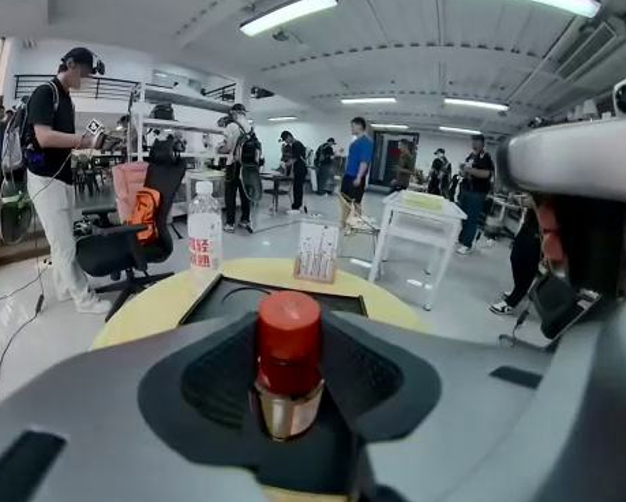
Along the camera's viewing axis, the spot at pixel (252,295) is 0.32m out.
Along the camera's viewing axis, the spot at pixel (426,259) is 2.39m out.
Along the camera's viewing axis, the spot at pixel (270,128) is 4.73m out.
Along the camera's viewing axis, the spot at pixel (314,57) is 2.56m out.
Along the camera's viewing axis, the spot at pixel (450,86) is 2.87m out.
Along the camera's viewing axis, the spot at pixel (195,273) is 0.37m out.
